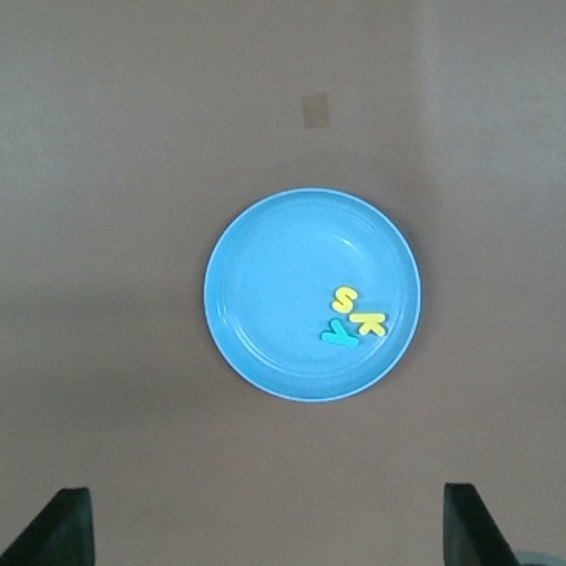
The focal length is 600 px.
How far forward of the tool tip is the blue plate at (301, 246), along the tool axis? Roughly 0.40 meters
Does the direction the gripper faces take it within 0.03 meters of the blue plate? Yes or no? No
